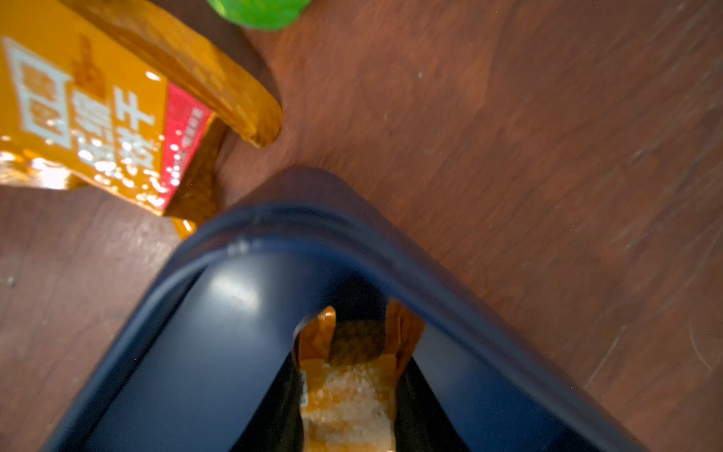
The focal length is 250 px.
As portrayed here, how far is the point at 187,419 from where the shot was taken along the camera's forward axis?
0.11 m

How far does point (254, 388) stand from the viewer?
0.11 meters

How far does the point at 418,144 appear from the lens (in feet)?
0.29

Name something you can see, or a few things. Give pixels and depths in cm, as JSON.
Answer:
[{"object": "storage box", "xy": [203, 351], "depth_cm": 9.9}, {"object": "boxed orange packet", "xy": [348, 391], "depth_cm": 7.3}, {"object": "loose orange packet", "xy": [90, 106], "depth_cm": 5.7}]

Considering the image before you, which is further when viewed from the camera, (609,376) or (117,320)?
(609,376)

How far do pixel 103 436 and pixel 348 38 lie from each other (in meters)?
0.17

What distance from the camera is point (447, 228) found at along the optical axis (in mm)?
98

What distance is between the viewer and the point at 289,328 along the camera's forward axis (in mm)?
101

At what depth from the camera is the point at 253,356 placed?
10.3 centimetres

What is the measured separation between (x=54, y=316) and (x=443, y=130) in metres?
0.15

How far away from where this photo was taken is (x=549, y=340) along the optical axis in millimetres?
120

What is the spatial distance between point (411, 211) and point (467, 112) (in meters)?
0.04

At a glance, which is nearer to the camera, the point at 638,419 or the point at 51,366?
the point at 51,366

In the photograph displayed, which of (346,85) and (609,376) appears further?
(609,376)

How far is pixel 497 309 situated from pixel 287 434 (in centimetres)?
9.5

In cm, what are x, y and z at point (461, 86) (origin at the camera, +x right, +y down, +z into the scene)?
(3.6, -4.2, 8.4)

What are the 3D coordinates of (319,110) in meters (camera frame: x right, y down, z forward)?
(-0.010, -0.034, 0.082)

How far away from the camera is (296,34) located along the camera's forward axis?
7.5 centimetres
